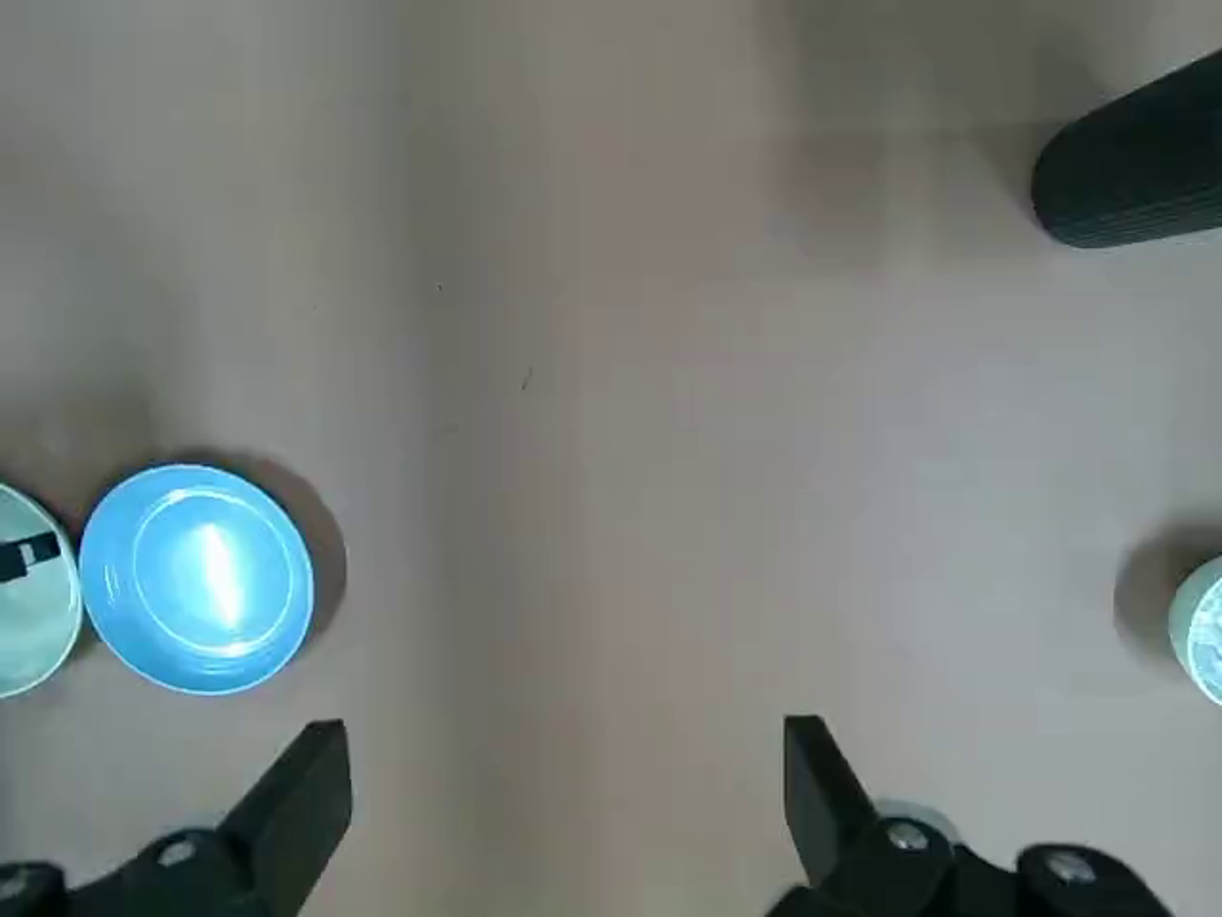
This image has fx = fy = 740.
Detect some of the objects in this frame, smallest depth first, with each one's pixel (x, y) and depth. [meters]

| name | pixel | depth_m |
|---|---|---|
| blue bowl | [195, 577] | 0.631 |
| light green bowl | [41, 610] | 0.638 |

